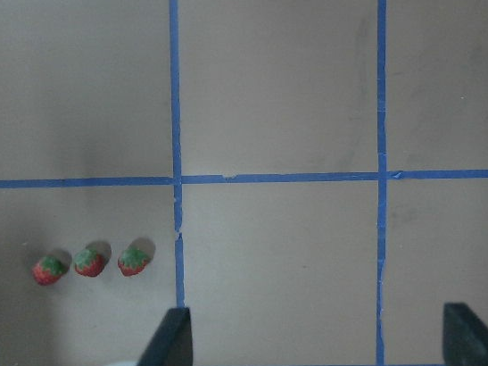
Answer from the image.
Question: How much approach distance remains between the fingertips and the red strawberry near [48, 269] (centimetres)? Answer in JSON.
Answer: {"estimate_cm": 30.7}

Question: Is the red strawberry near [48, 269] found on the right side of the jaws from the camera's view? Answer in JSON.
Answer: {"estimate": false}

